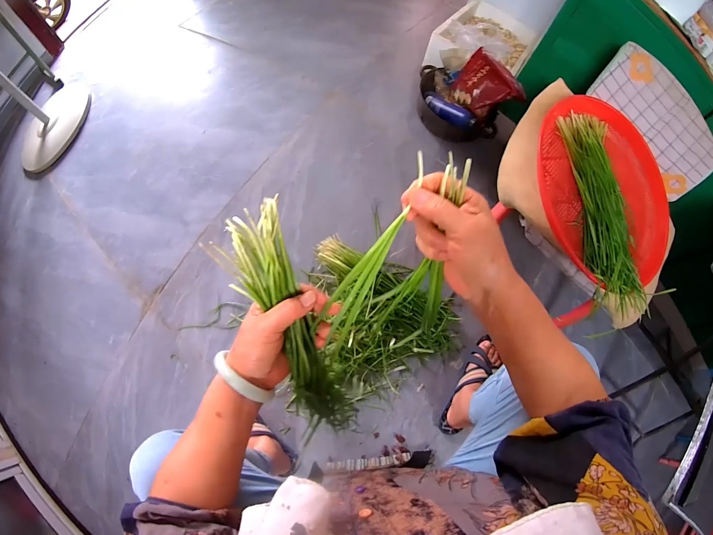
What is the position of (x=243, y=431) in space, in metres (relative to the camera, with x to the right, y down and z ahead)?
(-0.115, 0.171, 0.295)

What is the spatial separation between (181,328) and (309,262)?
36.2 centimetres

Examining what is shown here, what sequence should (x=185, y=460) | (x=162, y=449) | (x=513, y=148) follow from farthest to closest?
1. (x=513, y=148)
2. (x=162, y=449)
3. (x=185, y=460)

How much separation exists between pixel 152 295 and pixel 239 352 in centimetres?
58.4

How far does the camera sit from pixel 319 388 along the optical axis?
13.89 inches

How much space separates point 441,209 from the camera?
0.27 meters

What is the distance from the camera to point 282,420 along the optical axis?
70.2 centimetres

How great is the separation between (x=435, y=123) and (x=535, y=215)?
0.49m

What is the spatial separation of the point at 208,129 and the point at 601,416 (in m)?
1.05

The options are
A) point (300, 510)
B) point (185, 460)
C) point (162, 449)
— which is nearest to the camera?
point (300, 510)

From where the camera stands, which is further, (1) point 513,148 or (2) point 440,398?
(2) point 440,398

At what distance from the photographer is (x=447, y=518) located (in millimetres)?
209

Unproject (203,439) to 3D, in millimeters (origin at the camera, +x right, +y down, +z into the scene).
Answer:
(-148, 171, 266)

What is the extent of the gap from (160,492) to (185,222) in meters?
0.68

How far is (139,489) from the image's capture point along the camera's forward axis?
0.855ft

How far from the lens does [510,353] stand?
0.29 metres

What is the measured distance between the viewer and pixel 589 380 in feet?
0.84

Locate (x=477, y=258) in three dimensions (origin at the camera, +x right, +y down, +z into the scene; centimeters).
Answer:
(10.2, -0.7, 26.3)

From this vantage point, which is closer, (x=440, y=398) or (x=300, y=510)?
(x=300, y=510)

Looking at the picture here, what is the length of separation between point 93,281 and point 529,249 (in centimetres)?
123.3

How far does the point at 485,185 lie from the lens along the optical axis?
82.8cm

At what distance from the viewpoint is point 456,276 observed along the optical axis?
0.30 meters

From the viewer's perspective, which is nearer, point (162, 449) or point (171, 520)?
point (171, 520)
